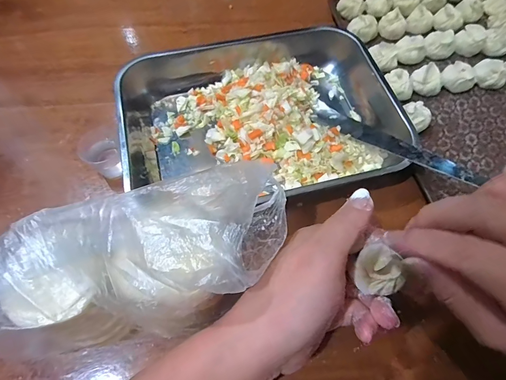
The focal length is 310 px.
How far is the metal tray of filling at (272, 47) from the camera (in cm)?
30.8
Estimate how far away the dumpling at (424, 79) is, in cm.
33.3
